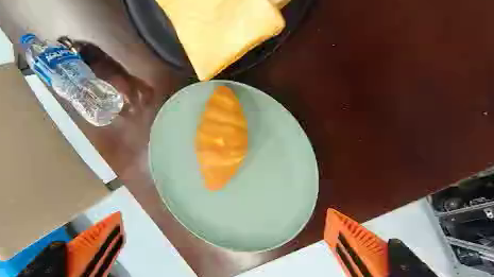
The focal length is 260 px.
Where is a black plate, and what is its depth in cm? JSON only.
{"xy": [151, 22], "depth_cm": 34.1}
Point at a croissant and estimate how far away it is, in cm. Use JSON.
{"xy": [221, 142], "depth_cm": 31.8}
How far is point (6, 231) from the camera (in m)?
0.615
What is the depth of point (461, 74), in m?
0.236
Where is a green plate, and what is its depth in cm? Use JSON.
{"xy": [263, 206], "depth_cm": 36.5}
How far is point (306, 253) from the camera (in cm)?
125.2
